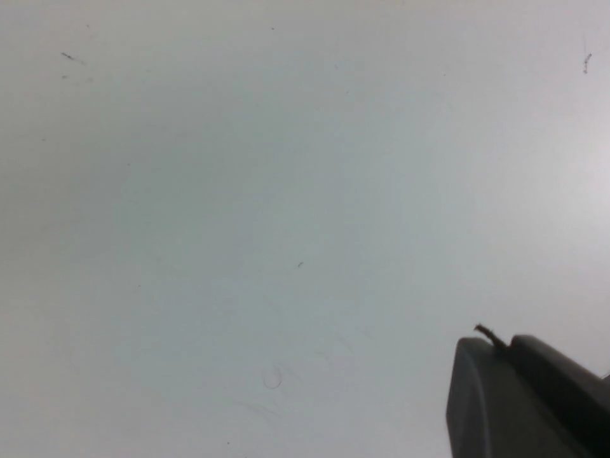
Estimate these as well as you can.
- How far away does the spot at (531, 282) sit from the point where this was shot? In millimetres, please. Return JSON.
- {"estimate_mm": 356}
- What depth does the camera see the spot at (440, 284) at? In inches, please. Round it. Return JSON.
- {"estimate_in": 13}
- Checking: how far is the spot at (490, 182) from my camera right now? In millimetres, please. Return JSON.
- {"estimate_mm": 367}
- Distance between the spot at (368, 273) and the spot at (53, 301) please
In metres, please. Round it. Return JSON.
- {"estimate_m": 0.17}
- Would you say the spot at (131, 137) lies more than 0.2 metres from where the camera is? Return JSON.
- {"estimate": true}
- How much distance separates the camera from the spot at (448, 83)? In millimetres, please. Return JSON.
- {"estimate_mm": 379}
